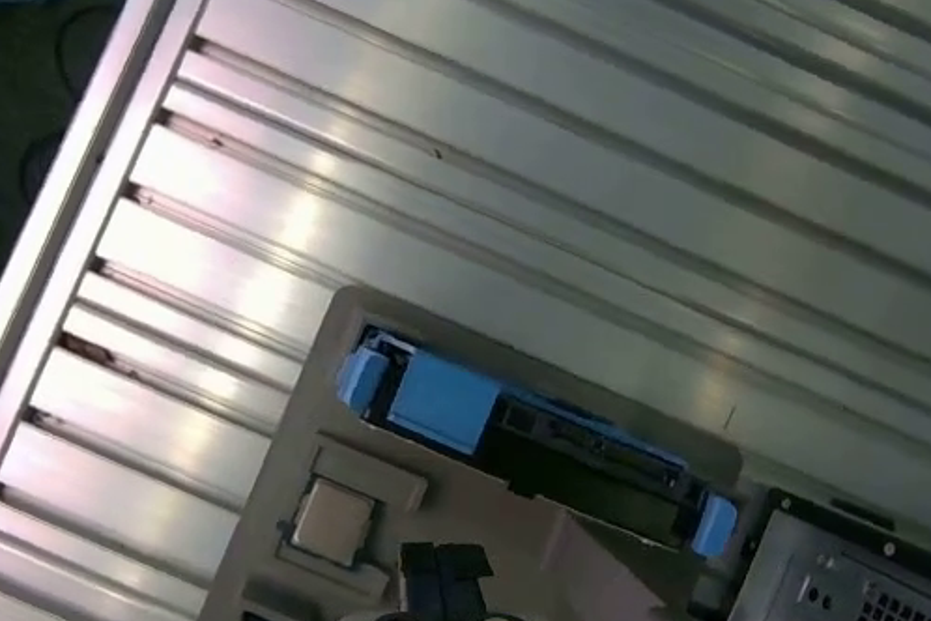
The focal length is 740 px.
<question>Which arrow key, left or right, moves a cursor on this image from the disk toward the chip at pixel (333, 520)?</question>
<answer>Left</answer>
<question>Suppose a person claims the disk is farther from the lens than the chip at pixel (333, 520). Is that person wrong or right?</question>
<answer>Wrong</answer>
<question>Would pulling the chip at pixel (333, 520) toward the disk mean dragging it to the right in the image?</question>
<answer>Yes</answer>
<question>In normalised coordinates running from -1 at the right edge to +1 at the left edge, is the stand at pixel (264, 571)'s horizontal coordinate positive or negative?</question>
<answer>Positive</answer>
